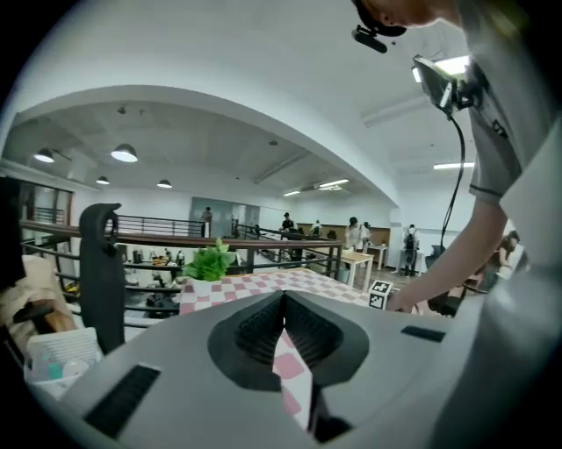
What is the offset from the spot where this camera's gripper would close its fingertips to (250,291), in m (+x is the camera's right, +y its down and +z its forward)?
(-0.179, 0.322, 0.585)

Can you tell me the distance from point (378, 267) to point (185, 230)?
7584 mm

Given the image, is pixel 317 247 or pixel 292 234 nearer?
pixel 317 247

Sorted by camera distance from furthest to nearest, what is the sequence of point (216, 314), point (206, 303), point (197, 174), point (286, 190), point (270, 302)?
point (286, 190), point (197, 174), point (206, 303), point (270, 302), point (216, 314)

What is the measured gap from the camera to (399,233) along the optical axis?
11.646ft

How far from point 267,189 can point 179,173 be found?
381.6 cm

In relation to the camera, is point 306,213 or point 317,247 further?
point 306,213

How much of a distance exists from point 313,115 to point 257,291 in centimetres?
198.5

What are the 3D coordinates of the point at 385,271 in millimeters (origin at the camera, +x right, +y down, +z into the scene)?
(3330, 1471, 3468)

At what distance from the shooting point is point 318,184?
4967 millimetres

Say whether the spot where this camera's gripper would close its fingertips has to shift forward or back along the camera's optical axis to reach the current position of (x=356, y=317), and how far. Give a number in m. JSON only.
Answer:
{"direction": "back", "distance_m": 0.051}

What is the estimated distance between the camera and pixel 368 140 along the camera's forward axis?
7.235ft

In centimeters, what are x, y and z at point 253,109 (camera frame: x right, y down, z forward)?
(-24.8, -105.3, 95.2)

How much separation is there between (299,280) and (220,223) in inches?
216.05

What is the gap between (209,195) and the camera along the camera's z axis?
5059 millimetres

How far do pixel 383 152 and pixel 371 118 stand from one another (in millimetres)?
1188

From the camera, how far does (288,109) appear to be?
1159mm

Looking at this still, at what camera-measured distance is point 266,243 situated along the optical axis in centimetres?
115.9

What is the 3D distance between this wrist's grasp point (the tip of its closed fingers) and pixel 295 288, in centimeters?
76.5

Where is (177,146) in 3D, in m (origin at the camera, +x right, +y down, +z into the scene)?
(-3.297, -2.530, 3.226)

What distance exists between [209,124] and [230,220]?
3964mm

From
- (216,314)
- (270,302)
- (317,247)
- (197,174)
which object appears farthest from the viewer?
(197,174)

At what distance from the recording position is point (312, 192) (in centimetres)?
595.4

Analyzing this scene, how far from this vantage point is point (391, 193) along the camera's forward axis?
9.513 feet

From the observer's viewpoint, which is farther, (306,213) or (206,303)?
(306,213)

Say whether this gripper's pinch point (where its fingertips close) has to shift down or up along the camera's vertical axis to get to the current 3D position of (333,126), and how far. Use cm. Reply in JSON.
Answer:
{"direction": "up", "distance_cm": 148.5}

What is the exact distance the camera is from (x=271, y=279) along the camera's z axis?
897 mm
